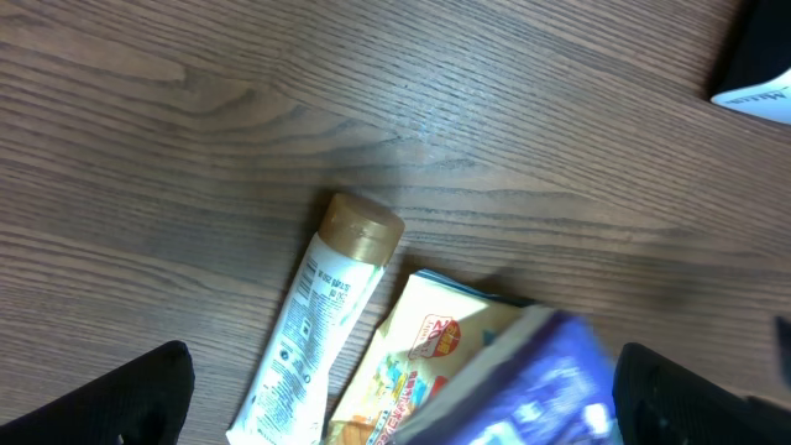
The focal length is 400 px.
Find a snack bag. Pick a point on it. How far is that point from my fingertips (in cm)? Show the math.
Where the fingertips would meet: at (392, 365), depth ~ 9.5 cm
Snack bag: at (446, 320), depth ~ 28.1 cm
Forward = object depth - fingertip depth = 28.1 - 9.5 = 18.6 cm
Right of the fingertips ~ 3.6 cm
Down from the fingertips ~ 3.4 cm
Total distance = sqrt(forward**2 + right**2 + down**2) = sqrt(18.6**2 + 3.6**2 + 3.4**2) = 19.2 cm
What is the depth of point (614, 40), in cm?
26.2
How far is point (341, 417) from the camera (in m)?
0.301
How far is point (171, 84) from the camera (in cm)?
23.5
